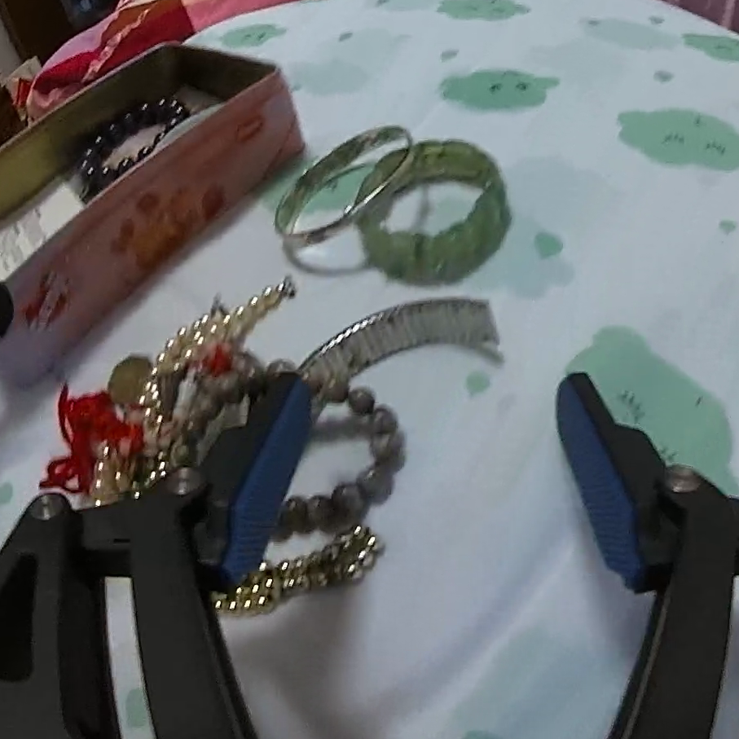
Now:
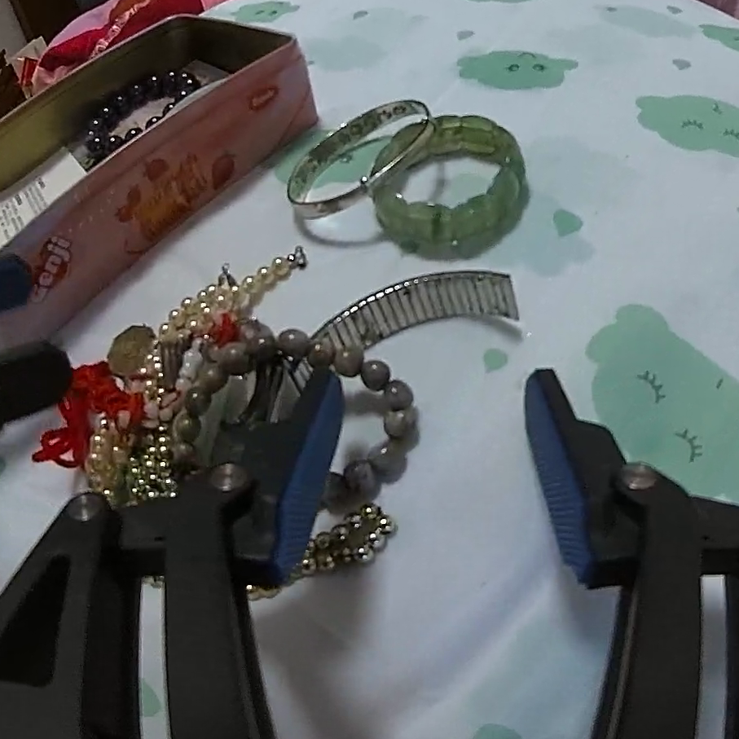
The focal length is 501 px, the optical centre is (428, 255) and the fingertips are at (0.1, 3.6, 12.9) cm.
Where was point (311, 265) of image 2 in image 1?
[300, 294]
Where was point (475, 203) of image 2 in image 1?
[456, 229]
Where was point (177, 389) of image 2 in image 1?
[174, 418]
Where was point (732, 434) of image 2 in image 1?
[713, 449]
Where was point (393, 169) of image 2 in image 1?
[377, 196]
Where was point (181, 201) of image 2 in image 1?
[173, 232]
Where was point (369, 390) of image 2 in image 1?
[355, 416]
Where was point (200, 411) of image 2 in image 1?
[197, 439]
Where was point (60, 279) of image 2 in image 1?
[60, 312]
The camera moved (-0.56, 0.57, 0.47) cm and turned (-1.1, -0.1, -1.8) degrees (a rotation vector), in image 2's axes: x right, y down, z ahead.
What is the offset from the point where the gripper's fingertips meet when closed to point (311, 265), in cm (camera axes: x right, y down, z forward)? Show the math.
Same point in image 1: (300, 294)
Lens distortion: too large to triangulate
Depth by eye ≈ 18.0 cm
Right of the camera = (x − centre x) × depth ÷ focal length = (311 − 428) × 18.0 ÷ 501 = -4.2 cm
Down from the camera = (y − centre y) × depth ÷ focal length = (265 − 255) × 18.0 ÷ 501 = 0.4 cm
Offset = (right, down, depth) − fingertips = (-4.2, 0.4, 18.0) − (0.1, 3.6, 12.9) = (-4.3, -3.2, 5.1) cm
Between the fingers? no
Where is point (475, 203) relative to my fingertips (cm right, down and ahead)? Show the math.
Same point in image 1: (456, 229)
Lens distortion: small
Corrected for the turn = (456, 229) rotated by (1.1, 0.1, 1.8) degrees = (458, 220)
Shift in x = 458 − 475 = -17 px
Pixels from centre = 458 − 428 = 30 px
Depth = (focal length × move right − pixels from centre × move ahead) ÷ shift = (501 × (-0.56) − 30 × 0.47) ÷ (-17) = (-280.56 − 14.1) ÷ (-17) = -294.66 ÷ (-17) = 17.3 cm
Right of the camera = (x − centre x) × depth ÷ focal length = (475 − 428) × 17.3 ÷ 501 = 1.6 cm
Down from the camera = (y − centre y) × depth ÷ focal length = (203 − 255) × 17.3 ÷ 501 = -1.8 cm
Offset = (right, down, depth) − fingertips = (1.6, -1.8, 17.3) − (0.1, 3.6, 12.9) = (1.5, -5.4, 4.4) cm
Between the fingers? no
